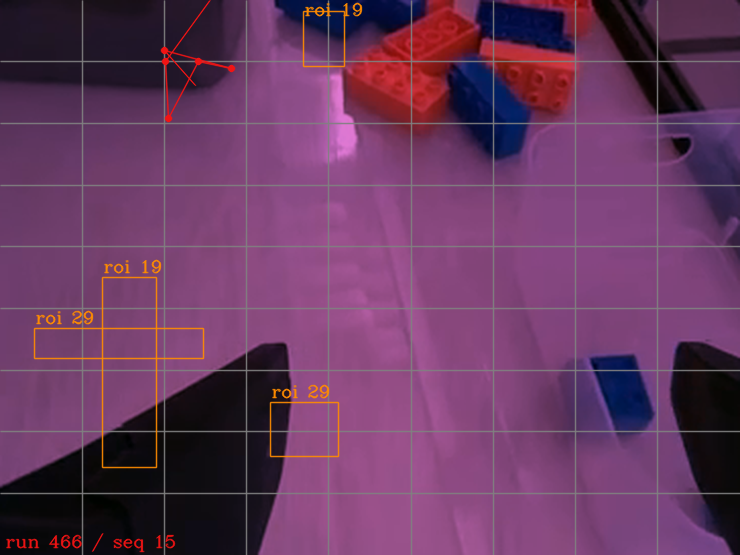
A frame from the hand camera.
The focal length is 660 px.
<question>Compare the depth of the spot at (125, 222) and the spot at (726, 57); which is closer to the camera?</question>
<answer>spot at (125, 222)</answer>
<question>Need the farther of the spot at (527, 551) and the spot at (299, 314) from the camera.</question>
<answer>spot at (299, 314)</answer>
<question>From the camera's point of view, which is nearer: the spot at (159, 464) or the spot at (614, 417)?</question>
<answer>spot at (159, 464)</answer>
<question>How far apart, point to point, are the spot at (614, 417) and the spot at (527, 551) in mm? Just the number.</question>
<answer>69</answer>
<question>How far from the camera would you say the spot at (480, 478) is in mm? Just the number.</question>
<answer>293</answer>
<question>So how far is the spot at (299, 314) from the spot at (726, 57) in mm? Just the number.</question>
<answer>2047</answer>
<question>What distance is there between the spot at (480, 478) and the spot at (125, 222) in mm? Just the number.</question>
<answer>235</answer>
